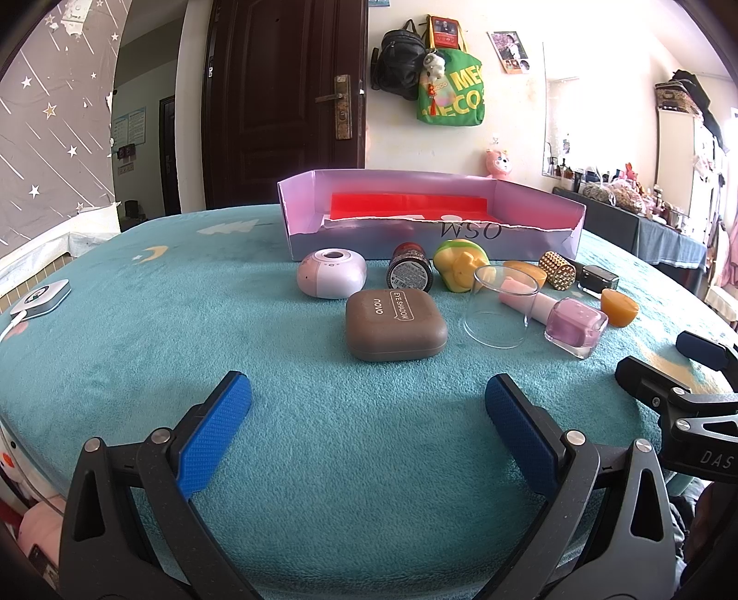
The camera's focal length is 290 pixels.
Give an estimate of the distance between the pink nail-polish bottle seen at (577, 326) and the yellow-green toy seen at (461, 264). ~3.3 inches
I'd like to know the width of the brown eye-shadow case seen at (395, 326). ~1.8 inches
Say which is nearer to the lens: the dark round jar seen at (409, 273) or the open lilac box seen at (531, 240). The dark round jar
how wide the lilac round gadget seen at (331, 273) is? ~1.7 inches
